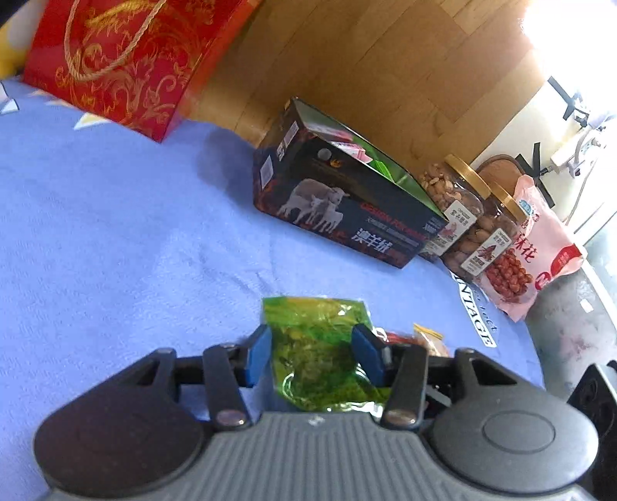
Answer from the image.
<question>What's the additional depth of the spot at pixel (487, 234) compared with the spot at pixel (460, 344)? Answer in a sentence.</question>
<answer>Taking the spot at pixel (460, 344) as the reference, the spot at pixel (487, 234) is farther away by 10.1 centimetres.</answer>
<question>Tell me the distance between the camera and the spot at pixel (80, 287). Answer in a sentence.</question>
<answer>The spot at pixel (80, 287) lies at roughly 11.0 centimetres from the camera.</answer>
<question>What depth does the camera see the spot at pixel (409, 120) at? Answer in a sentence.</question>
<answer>In camera coordinates, the spot at pixel (409, 120) has a depth of 37.3 centimetres.</answer>
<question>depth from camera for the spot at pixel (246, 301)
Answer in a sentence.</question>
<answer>The spot at pixel (246, 301) is at a depth of 17.2 centimetres.</answer>
